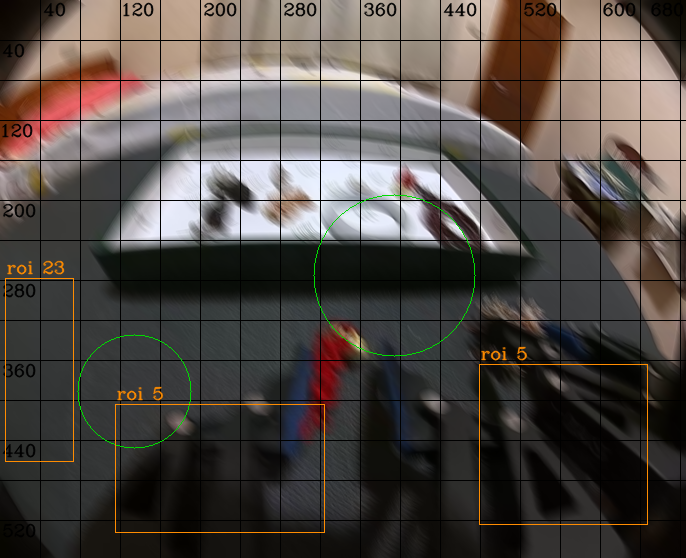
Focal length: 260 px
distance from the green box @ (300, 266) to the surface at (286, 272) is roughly 1 cm
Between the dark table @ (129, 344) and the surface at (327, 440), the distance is 12 cm.
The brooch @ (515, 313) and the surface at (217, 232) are 21 cm apart.
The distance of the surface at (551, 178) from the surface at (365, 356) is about 270 cm.
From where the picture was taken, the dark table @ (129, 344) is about 11 cm away.
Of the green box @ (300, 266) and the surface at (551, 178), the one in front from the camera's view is the green box @ (300, 266).
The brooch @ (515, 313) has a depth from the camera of 14 cm.
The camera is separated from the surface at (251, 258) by 13 cm.
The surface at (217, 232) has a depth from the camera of 18 cm.
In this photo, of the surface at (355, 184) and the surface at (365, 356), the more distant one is the surface at (355, 184).
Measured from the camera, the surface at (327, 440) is 10 cm away.
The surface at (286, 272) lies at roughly 15 cm from the camera.
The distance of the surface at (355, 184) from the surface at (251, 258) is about 15 cm.
